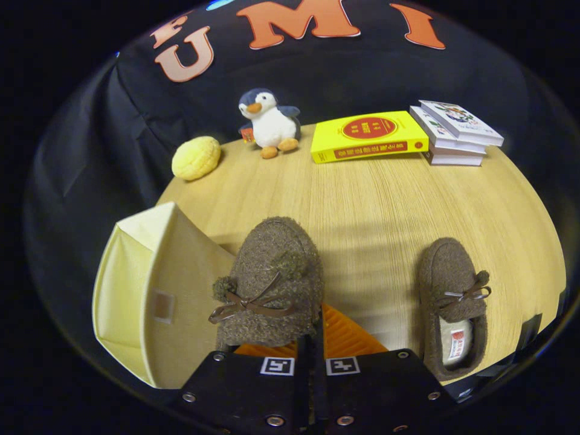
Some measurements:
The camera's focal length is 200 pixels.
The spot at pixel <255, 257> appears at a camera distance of 14cm.
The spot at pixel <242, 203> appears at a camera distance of 43cm.
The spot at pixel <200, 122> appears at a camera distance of 76cm.
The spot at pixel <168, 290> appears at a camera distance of 16cm.
